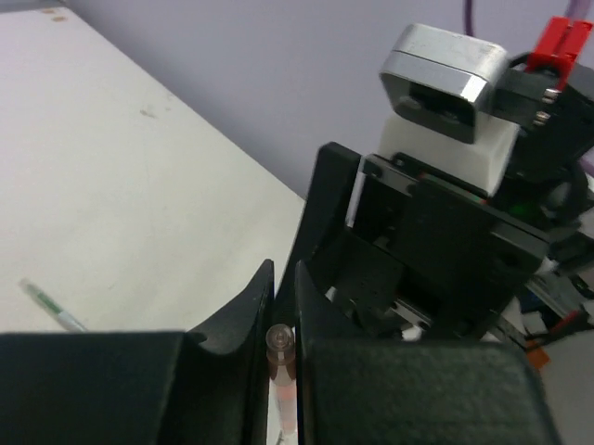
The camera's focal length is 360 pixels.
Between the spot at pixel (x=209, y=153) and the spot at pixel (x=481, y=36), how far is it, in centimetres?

About 48.6 centimetres.

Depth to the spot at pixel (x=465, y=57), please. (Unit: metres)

About 0.126 metres.

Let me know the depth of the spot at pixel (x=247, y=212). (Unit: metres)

About 0.639 metres.

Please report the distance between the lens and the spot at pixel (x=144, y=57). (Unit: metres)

About 0.724 metres.

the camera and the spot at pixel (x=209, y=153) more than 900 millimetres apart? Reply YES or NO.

NO.

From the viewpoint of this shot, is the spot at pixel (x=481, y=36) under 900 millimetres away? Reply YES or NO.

YES.

